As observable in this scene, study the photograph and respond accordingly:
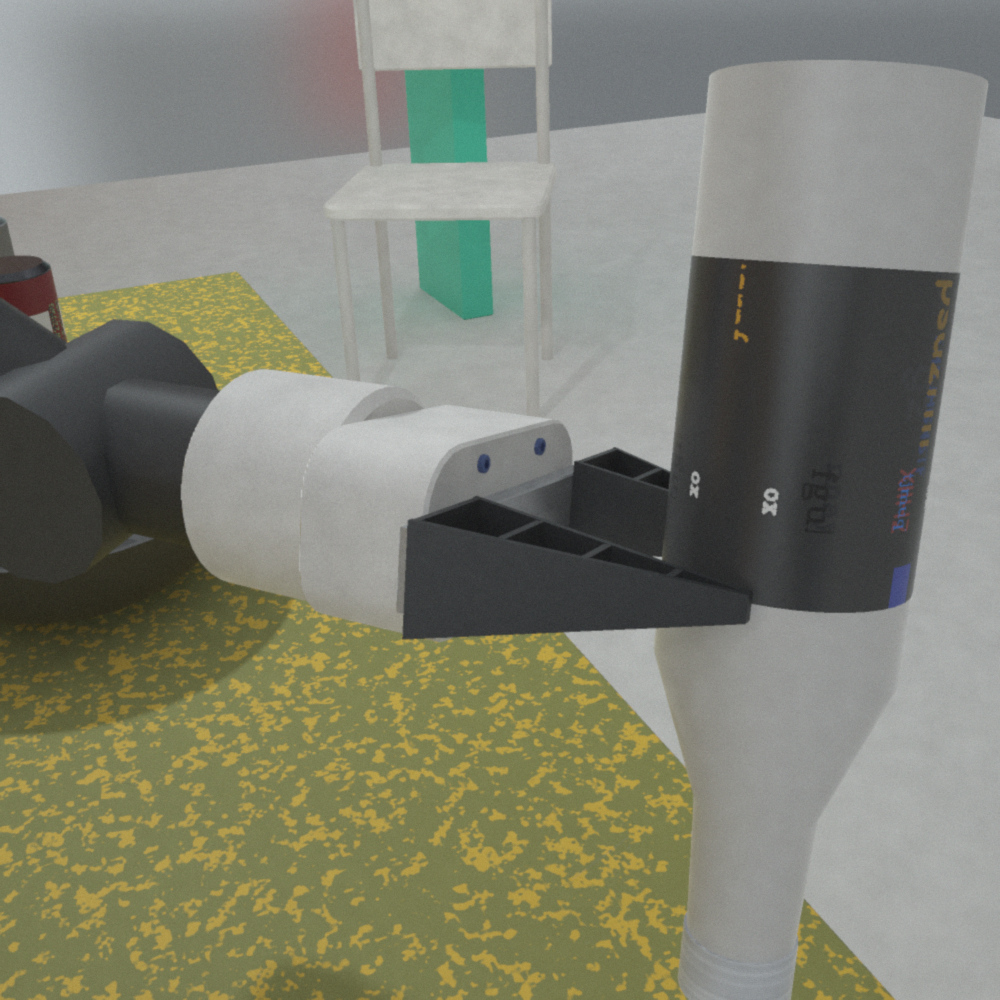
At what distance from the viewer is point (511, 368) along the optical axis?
2.69m

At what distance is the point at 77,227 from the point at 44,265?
370.9cm

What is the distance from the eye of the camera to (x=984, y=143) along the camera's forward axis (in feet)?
16.03

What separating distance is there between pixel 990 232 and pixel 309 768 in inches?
144.05

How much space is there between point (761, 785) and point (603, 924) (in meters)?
0.16

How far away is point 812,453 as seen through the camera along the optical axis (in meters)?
0.24

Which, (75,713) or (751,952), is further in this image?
(75,713)

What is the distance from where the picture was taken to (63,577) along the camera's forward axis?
0.36m

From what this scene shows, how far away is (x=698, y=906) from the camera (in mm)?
295

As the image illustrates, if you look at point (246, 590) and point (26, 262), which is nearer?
point (246, 590)

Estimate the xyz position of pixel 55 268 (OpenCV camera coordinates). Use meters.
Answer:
(-1.414, -0.736, 3.627)

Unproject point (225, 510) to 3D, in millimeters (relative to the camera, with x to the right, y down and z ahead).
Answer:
(-76, 3, 317)

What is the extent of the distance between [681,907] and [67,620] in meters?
0.33

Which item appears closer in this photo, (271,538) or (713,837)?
(713,837)

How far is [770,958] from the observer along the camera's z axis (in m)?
0.29

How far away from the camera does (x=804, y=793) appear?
273 mm

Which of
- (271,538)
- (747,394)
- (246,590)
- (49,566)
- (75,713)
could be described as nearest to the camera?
(747,394)

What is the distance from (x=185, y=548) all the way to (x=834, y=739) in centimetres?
38.0

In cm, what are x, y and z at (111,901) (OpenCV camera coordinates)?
(-14.4, 14.8, 42.1)

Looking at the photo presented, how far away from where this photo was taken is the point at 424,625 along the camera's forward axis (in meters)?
0.26

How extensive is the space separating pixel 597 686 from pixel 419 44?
7.239 ft

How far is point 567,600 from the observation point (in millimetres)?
255

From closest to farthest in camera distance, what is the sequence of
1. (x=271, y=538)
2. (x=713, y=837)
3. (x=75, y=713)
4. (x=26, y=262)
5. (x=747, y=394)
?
(x=747, y=394) → (x=713, y=837) → (x=271, y=538) → (x=75, y=713) → (x=26, y=262)
